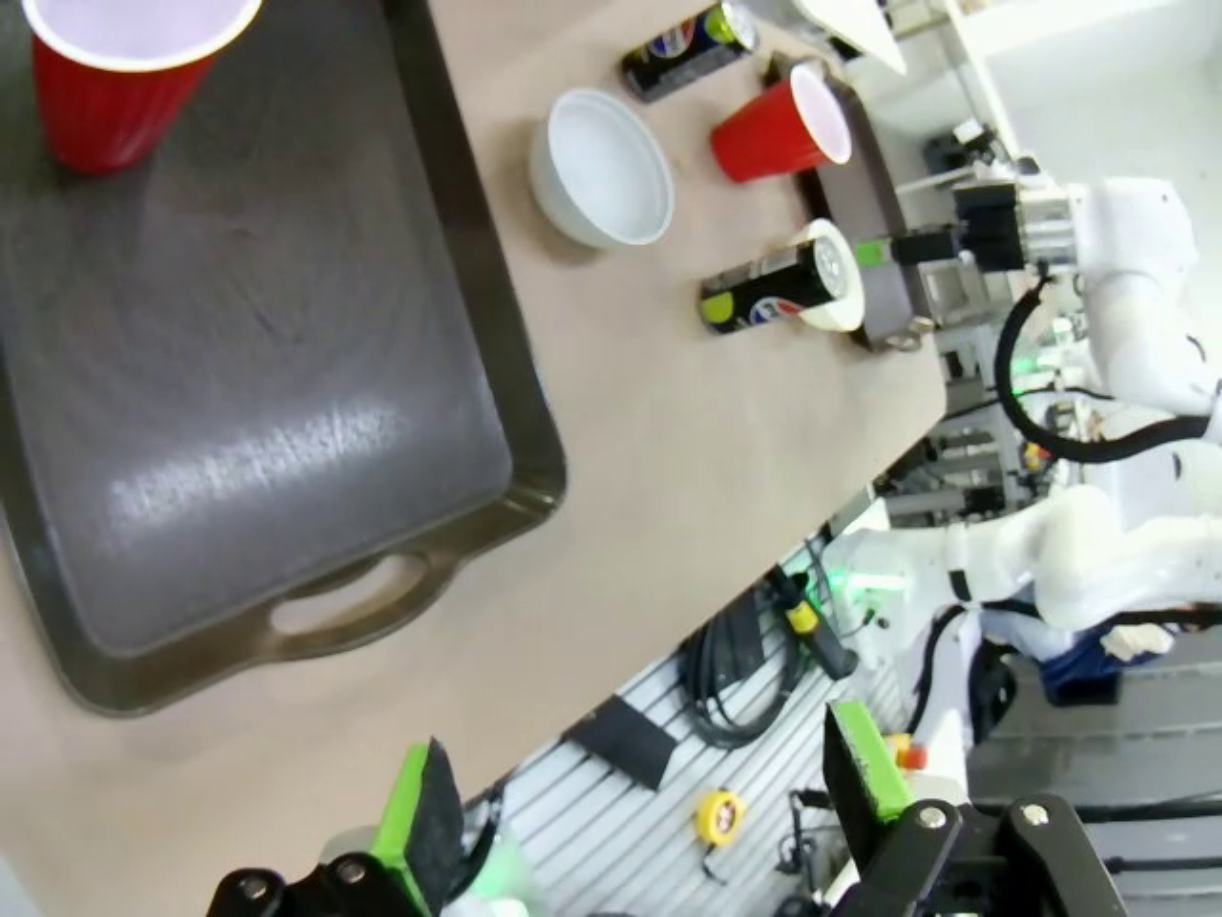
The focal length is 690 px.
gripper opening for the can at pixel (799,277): 4.7cm
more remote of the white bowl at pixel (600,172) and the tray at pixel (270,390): The white bowl
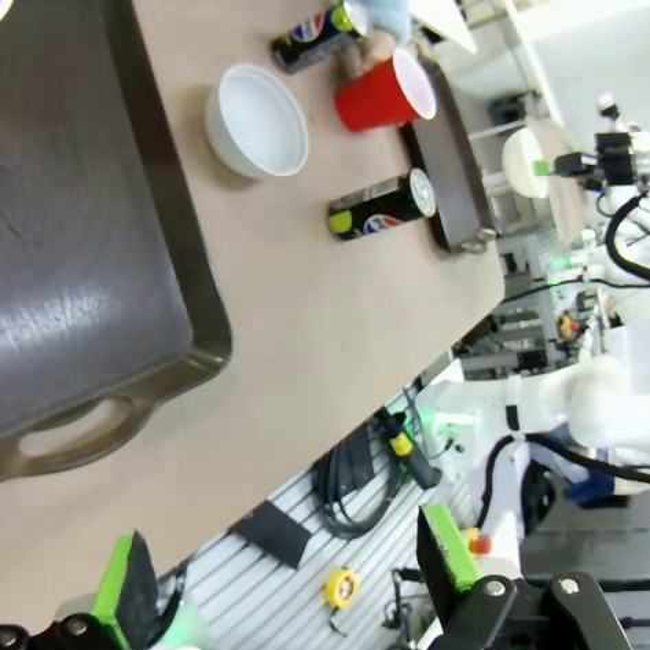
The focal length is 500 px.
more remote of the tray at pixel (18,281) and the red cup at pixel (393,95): The red cup
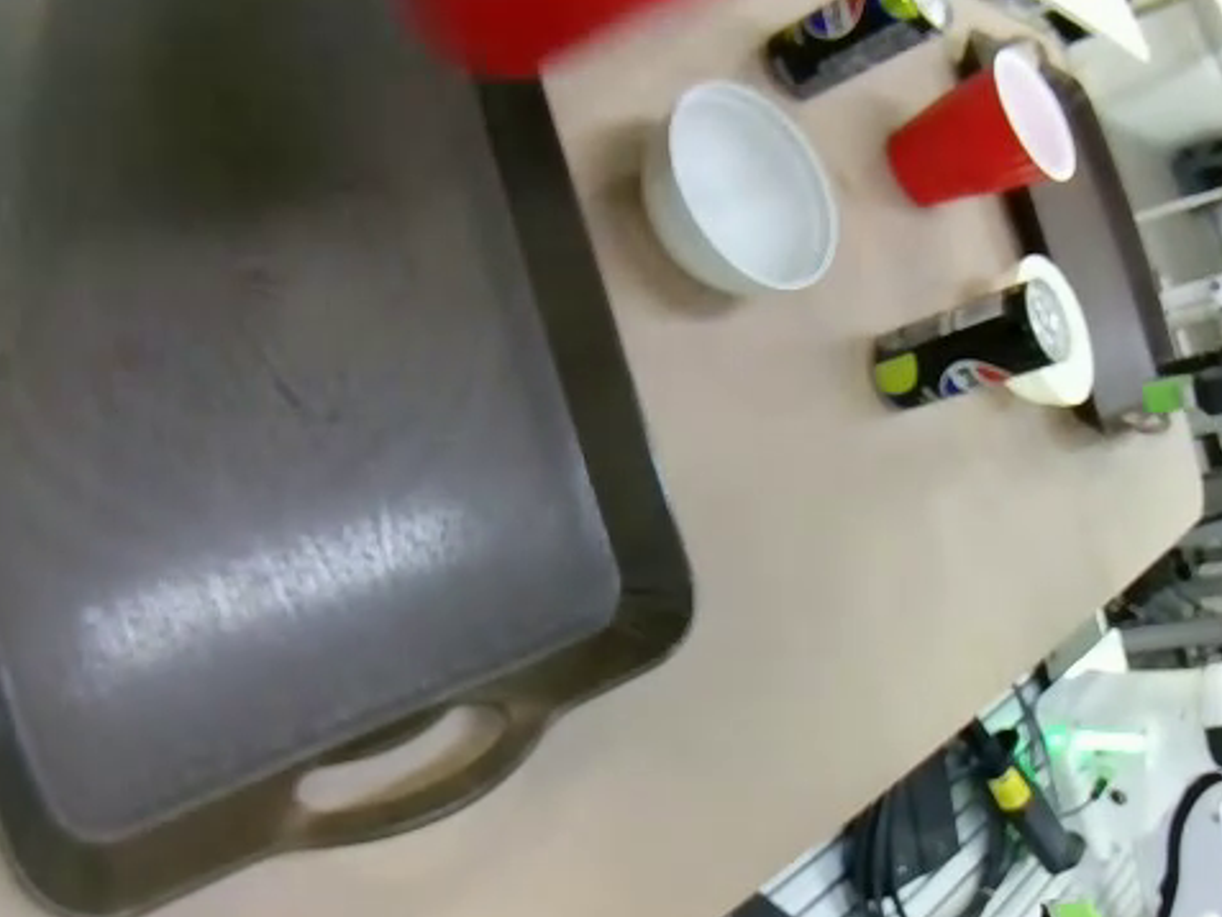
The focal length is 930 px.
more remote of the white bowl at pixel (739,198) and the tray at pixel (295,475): The white bowl
